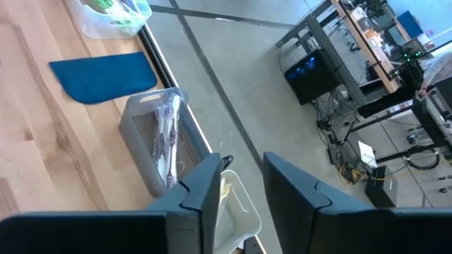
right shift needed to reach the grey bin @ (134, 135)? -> no
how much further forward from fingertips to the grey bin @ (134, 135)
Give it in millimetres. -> 289 mm
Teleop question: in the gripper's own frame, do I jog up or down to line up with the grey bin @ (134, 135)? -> down
